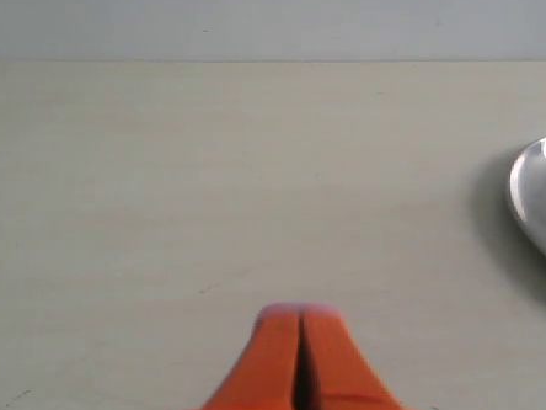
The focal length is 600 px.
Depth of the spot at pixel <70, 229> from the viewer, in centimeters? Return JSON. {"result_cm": 41.9}
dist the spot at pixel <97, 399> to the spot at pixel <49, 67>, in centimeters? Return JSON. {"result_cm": 42.8}
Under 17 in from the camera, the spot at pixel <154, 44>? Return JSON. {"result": false}
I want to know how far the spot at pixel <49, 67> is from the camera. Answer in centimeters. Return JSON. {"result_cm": 63.6}
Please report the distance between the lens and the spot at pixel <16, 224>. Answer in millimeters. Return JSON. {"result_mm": 424}
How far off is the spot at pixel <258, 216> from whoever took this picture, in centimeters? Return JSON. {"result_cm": 43.4}
